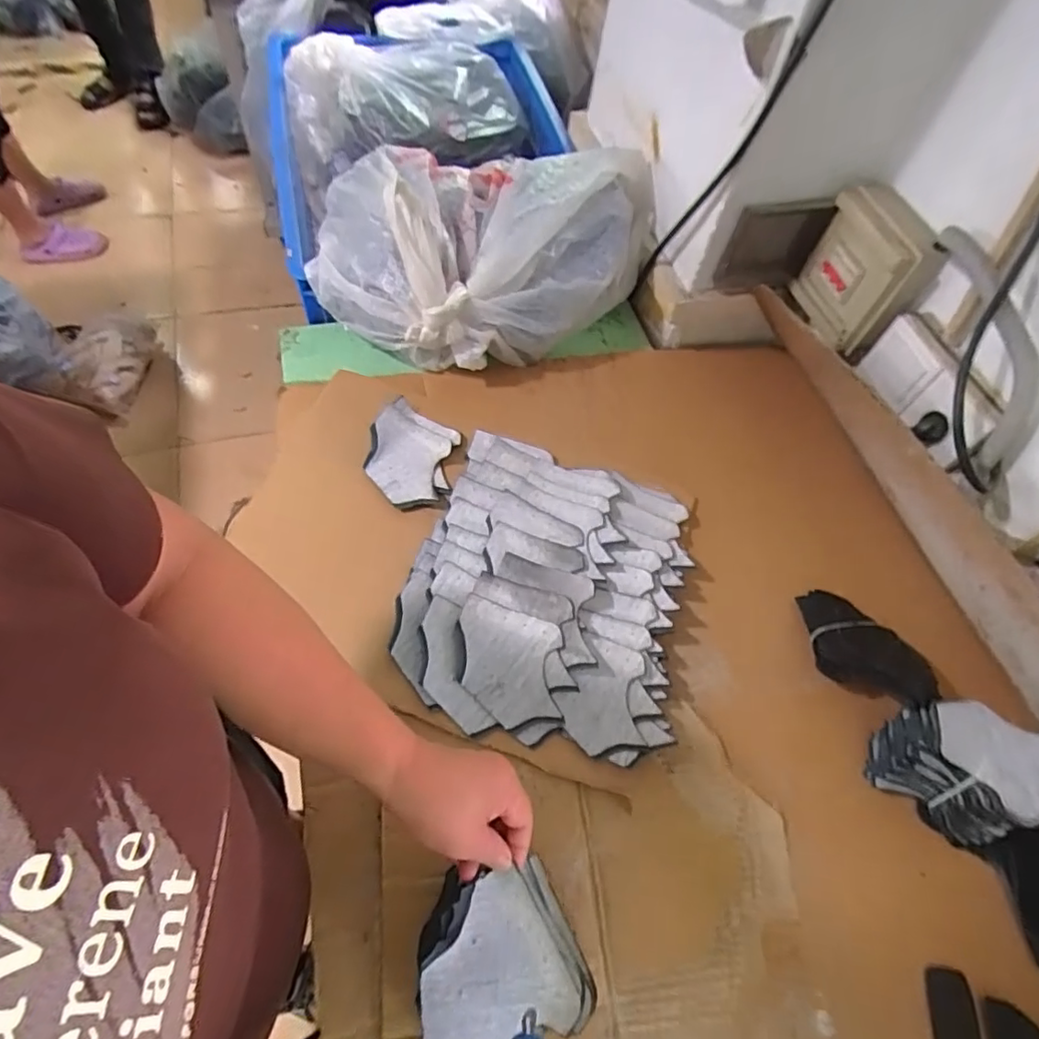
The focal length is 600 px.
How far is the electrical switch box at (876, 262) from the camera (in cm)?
76.9
